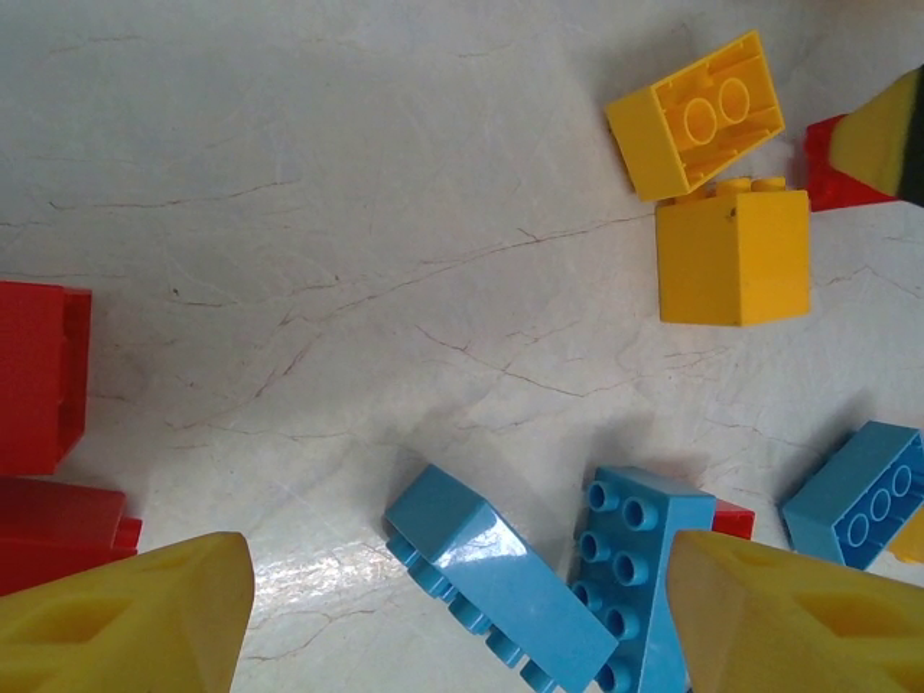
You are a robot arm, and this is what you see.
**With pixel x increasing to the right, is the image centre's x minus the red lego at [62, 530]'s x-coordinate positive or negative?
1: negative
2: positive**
2

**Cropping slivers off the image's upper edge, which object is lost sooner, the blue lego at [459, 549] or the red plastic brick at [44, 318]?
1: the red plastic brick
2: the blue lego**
1

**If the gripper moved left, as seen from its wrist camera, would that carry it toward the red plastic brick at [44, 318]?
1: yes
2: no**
1

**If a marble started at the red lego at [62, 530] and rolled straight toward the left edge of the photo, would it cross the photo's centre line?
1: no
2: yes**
1

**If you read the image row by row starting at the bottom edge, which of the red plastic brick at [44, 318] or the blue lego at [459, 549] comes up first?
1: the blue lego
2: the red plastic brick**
1

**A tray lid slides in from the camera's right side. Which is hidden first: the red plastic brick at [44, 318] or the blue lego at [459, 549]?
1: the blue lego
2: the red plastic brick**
1

